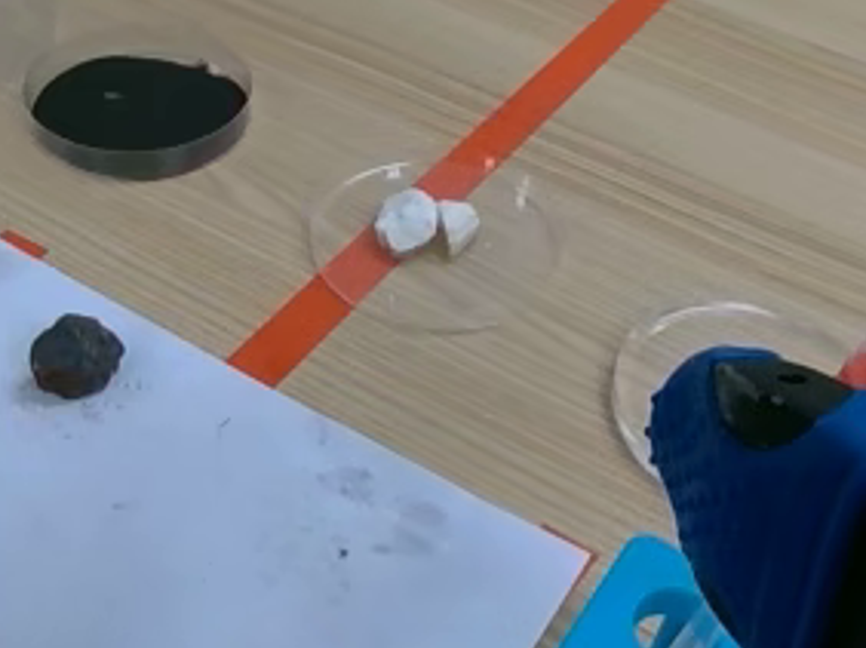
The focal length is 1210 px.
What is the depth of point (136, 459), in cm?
36.2
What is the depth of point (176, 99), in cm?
48.1
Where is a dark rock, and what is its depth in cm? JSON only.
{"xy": [75, 357], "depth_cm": 36.7}
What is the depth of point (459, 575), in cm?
34.2
